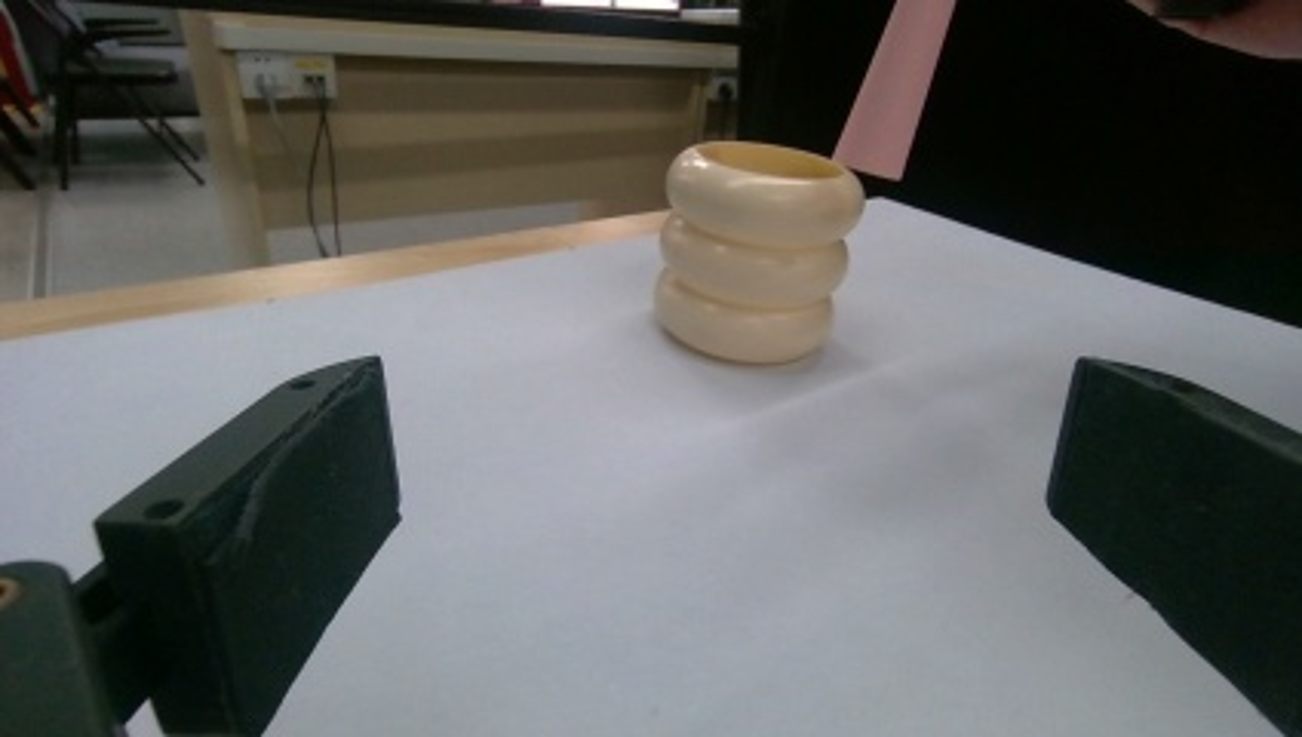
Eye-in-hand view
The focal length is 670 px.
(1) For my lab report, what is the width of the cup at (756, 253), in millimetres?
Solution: 95 millimetres
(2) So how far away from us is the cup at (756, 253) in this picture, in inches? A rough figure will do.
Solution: 13 inches
